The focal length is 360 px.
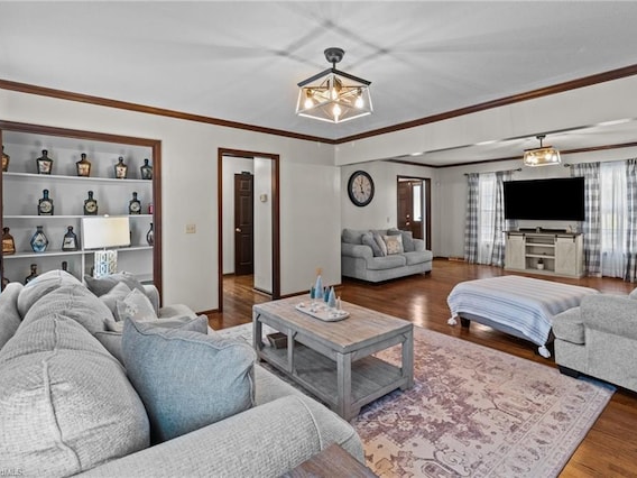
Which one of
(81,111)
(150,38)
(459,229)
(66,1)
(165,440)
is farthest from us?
(459,229)

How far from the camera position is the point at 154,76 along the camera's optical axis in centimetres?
327

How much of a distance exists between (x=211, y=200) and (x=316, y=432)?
400cm

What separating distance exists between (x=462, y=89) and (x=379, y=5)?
176cm

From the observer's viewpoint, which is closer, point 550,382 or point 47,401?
point 47,401

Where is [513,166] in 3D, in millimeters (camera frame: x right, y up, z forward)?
(4330, 1607, 7763)

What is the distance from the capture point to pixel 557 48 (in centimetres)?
264

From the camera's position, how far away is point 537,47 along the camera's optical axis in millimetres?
2625

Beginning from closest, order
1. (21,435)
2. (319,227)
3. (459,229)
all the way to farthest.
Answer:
(21,435)
(319,227)
(459,229)

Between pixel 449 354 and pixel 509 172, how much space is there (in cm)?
603

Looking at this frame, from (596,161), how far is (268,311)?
7.04m

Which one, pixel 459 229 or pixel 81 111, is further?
pixel 459 229

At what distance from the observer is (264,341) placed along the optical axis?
10.9 feet

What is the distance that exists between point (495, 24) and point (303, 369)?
2.74 m

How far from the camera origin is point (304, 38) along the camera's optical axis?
8.27ft

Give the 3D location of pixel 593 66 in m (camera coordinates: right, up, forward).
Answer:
(2.33, 1.46, 2.93)

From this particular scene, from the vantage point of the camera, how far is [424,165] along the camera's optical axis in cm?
886

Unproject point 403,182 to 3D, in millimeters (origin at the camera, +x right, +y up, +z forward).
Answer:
(2277, 1517, 9484)

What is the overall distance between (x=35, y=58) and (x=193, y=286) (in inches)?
105

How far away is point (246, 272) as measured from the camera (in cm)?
751

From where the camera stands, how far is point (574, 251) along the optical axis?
6.53 metres

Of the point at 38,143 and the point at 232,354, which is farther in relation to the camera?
the point at 38,143

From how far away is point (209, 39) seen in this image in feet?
8.42
